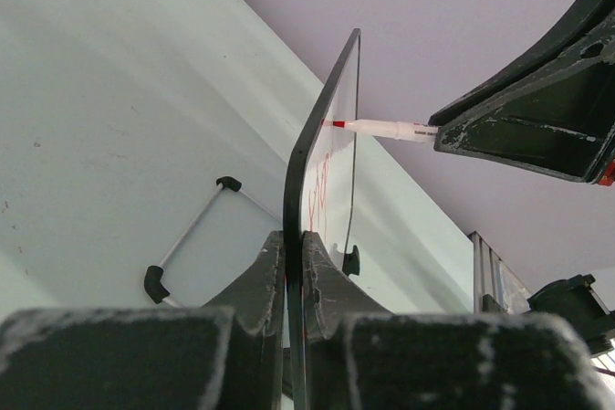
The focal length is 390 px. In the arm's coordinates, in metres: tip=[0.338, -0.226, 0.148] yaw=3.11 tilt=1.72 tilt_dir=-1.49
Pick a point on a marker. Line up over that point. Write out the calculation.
Marker: at (412, 131)
Where the gripper would land: (139, 385)
Offset right in the image ≈ 0.051 m
Offset up in the image ≈ 0.083 m
Image right, in the arm's axes = (cos(yaw), sin(yaw)) = (cos(3.11), sin(3.11)) = (-1.000, 0.032)
Image up, in the arm's axes = (-sin(yaw), cos(yaw)) = (-0.032, -1.000)
Move = offset right · image right + offset up · image up = 0.051 · (-1.000, 0.032) + 0.083 · (-0.032, -1.000) = (-0.054, -0.081) m
Goal = tip + move = (0.338, -0.226) + (-0.054, -0.081) = (0.284, -0.307) m
Length of the move = √((-0.054)² + (-0.081)²) = 0.097 m
Lined up already (within 0.02 m)? 0.097 ≥ 0.02, so no
